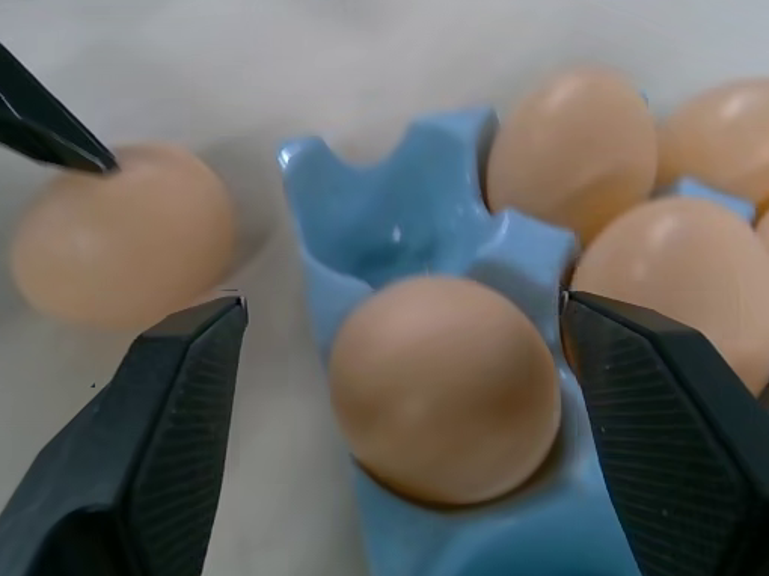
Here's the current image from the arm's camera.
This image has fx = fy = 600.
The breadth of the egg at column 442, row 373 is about 3.7 centimetres.
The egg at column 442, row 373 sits 9.1 centimetres from the camera.
